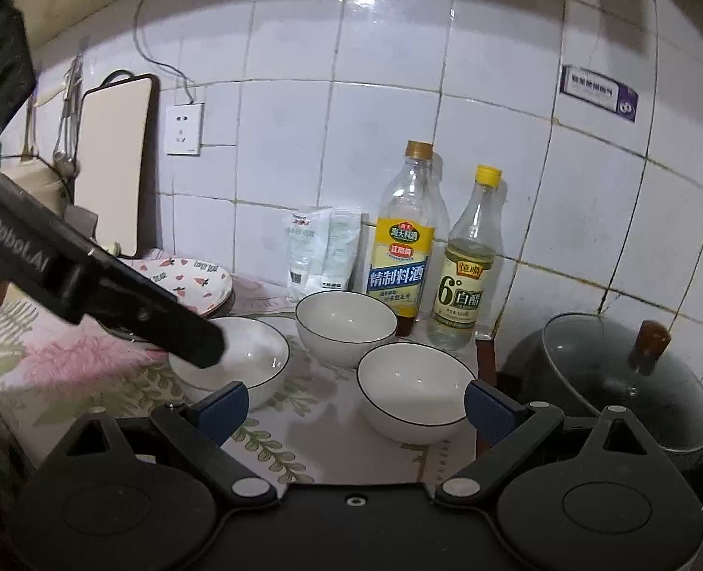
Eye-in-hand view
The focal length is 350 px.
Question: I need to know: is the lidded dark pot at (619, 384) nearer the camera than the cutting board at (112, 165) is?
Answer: yes

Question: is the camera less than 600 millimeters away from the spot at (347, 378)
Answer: yes

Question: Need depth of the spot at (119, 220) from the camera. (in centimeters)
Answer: 60 centimeters

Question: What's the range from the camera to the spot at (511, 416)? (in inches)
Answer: 3 inches

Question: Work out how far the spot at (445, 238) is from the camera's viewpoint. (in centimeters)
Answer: 48 centimeters

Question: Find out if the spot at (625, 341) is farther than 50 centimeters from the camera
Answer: no

